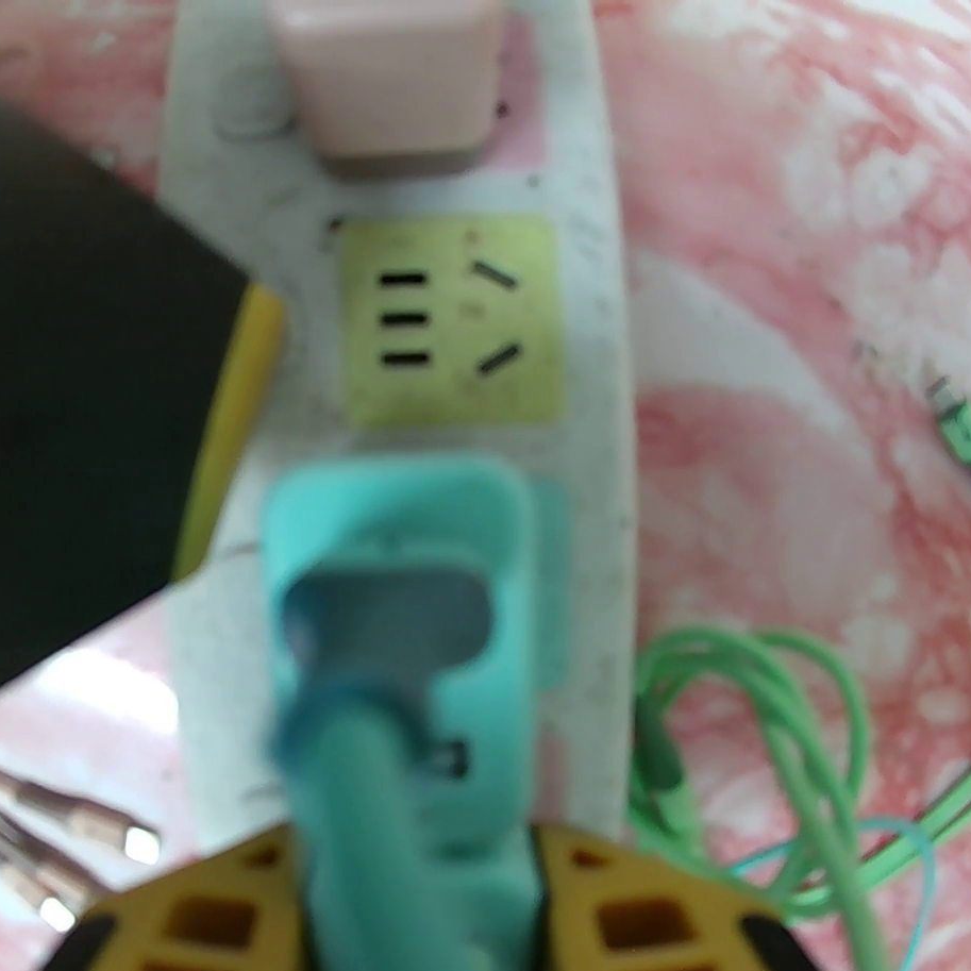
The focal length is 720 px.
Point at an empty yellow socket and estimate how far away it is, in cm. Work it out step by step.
Location: (452, 319)
Endpoints: (341, 324), (561, 314)
Span in pixels = √((561 − 341)² + (324 − 314)²) = 220 px
True span ≈ 3.4 cm
Distance = focal length × true span ÷ span in pixels = 720 × 3.4 ÷ 220 = 11.1 cm
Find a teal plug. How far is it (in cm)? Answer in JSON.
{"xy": [398, 595], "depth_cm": 6.2}
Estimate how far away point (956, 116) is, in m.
0.129
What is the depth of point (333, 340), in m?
0.106
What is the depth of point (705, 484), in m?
0.139
